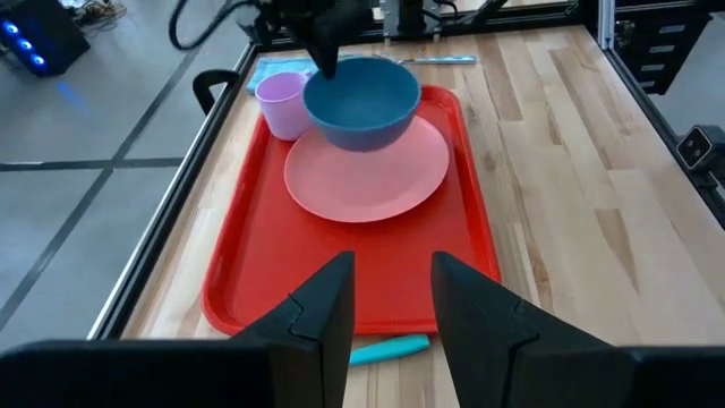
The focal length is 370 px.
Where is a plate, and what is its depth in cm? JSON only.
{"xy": [351, 186], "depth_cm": 53.9}
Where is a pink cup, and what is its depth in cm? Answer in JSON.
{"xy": [278, 92], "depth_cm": 60.9}
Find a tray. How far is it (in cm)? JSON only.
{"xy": [278, 241], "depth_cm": 49.8}
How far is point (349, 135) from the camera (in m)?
0.432
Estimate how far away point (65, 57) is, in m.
2.925
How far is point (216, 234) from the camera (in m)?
0.524
